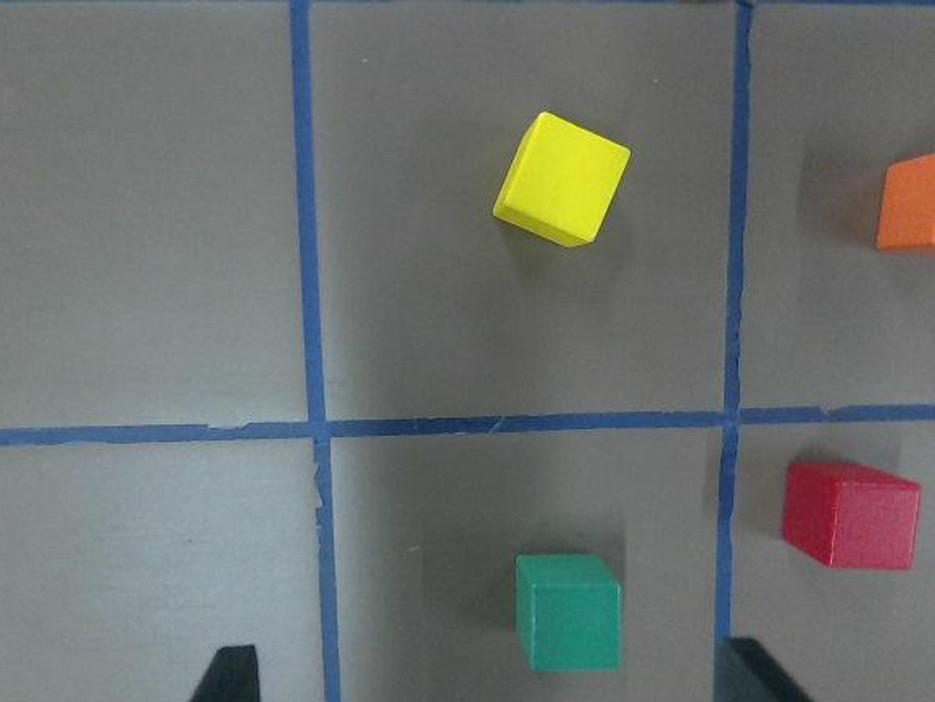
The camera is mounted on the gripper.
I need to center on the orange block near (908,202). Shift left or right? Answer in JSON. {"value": "right"}
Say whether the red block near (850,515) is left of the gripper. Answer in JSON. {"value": false}
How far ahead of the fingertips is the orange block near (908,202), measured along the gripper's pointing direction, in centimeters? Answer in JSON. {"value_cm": 26.6}
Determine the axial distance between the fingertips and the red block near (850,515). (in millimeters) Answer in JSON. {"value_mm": 241}
